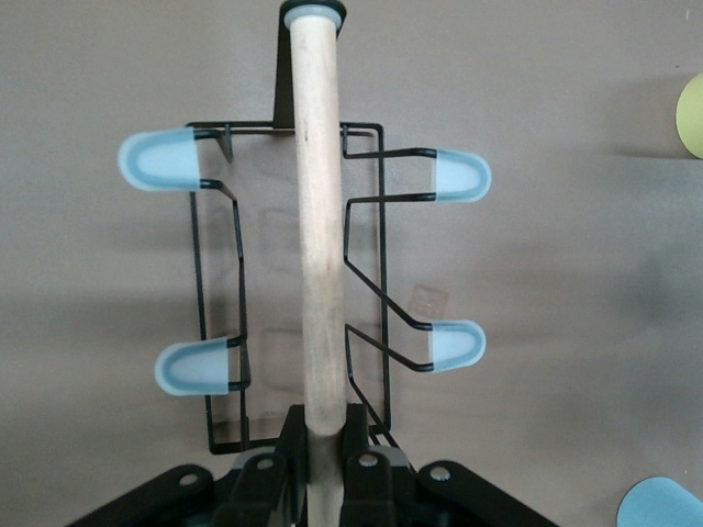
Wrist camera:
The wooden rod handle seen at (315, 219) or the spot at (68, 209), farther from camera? the spot at (68, 209)
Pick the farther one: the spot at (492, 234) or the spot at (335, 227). the spot at (492, 234)
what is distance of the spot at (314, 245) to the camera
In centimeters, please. about 12.8 cm
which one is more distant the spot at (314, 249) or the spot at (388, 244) the spot at (388, 244)
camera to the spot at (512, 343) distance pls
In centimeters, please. about 34.5 cm
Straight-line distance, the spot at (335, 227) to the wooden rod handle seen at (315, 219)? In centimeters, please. about 0.7 cm
